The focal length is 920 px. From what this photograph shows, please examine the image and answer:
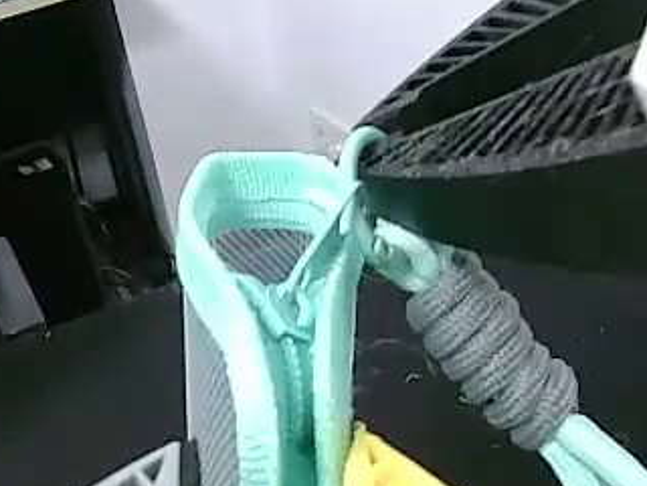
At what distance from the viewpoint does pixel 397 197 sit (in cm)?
16.0

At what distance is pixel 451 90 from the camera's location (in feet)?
0.545

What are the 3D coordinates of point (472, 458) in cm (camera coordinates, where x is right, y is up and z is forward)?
(6.6, -9.6, 41.3)

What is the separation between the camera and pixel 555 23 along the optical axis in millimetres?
155

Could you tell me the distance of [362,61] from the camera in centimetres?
181.3

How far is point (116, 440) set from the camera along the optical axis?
46.0cm

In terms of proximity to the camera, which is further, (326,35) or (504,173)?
(326,35)

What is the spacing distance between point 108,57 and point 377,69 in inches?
27.97

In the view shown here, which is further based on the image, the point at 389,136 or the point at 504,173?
the point at 389,136

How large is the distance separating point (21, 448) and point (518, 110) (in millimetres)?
394

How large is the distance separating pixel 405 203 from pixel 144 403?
35.4 cm

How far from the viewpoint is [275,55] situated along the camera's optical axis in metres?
2.053

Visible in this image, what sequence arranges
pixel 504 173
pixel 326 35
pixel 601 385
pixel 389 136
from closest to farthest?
pixel 504 173 → pixel 389 136 → pixel 601 385 → pixel 326 35

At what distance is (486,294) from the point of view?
16.8 cm

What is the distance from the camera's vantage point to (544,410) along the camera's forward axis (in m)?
0.164

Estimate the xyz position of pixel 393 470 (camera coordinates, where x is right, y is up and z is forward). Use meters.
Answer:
(0.009, -0.030, 0.122)

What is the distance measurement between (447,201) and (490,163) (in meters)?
0.013

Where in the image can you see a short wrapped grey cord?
[490,351]
